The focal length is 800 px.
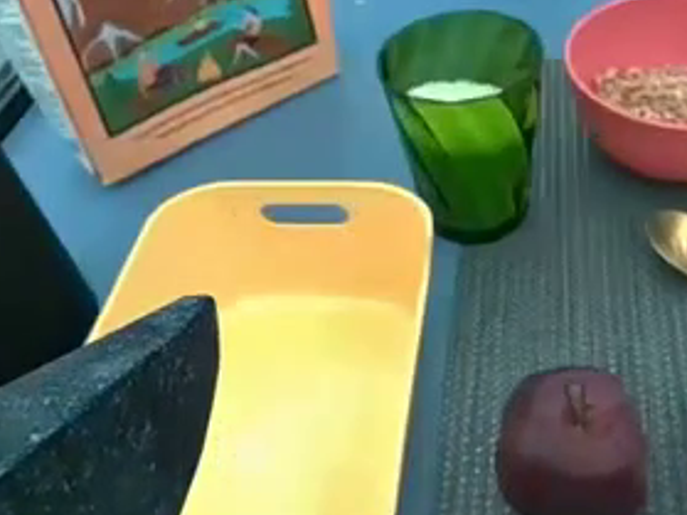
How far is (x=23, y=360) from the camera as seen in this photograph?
16.32 inches

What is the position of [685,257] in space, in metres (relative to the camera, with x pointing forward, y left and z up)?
(0.426, -0.191, 0.000)

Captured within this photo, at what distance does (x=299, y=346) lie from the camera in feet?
1.48

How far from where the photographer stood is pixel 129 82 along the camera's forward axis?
532 millimetres

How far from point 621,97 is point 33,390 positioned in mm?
477

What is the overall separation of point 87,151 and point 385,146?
0.647ft

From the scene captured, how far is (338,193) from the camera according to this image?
419 millimetres

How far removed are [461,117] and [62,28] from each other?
25.0 centimetres

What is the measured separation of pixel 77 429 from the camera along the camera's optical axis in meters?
0.08

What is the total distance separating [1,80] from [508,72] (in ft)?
1.44

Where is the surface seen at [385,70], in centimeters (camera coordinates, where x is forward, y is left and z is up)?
(42.7, -2.3, 10.2)

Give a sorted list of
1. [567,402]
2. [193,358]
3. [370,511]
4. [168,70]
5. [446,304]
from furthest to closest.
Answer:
[168,70] → [446,304] → [370,511] → [567,402] → [193,358]

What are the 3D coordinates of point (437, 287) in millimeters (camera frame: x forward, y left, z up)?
(465, -56, -17)

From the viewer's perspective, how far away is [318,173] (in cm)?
54.7

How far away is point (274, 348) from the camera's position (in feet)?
1.48

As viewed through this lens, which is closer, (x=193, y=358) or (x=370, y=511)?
(x=193, y=358)

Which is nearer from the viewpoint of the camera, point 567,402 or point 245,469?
point 567,402

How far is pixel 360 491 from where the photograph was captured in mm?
388

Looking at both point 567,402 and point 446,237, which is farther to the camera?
point 446,237

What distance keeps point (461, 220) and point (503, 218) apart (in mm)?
25

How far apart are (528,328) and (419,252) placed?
7.7 centimetres

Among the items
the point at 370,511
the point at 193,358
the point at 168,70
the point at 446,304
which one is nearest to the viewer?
the point at 193,358

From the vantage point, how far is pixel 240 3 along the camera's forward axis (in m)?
0.54
